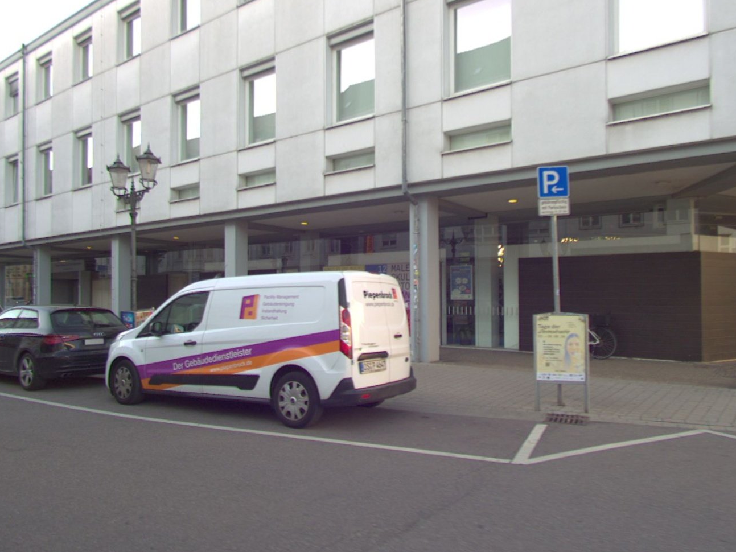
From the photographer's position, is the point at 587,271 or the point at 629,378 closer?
the point at 629,378

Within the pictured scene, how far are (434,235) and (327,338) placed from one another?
248 inches

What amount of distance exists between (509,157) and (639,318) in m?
4.54

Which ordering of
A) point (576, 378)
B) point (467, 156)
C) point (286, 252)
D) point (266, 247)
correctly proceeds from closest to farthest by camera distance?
point (576, 378) < point (467, 156) < point (266, 247) < point (286, 252)

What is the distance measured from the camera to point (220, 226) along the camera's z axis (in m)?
17.1

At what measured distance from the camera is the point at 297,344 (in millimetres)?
6532

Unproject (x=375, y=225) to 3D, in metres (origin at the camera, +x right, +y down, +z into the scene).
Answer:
(0.22, -1.43, 16.40)

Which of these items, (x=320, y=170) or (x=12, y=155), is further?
(x=12, y=155)

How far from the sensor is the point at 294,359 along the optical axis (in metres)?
6.46

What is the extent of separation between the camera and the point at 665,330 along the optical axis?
11.6m

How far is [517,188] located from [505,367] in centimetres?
347

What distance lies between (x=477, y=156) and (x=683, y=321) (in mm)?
5301

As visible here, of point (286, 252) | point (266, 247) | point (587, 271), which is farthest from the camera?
point (286, 252)

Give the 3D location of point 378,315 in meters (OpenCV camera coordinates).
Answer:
(0.13, 0.46, 6.77)

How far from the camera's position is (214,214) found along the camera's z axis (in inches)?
632

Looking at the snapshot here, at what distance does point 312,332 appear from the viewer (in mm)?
6440

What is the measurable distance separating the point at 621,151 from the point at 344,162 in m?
6.31

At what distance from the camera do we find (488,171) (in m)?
10.7

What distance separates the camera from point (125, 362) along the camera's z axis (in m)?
8.13

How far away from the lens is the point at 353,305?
6429 millimetres

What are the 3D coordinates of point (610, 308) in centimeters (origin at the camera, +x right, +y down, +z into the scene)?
(524, 67, 1225)

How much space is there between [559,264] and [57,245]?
784 inches

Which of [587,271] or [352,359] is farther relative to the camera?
[587,271]
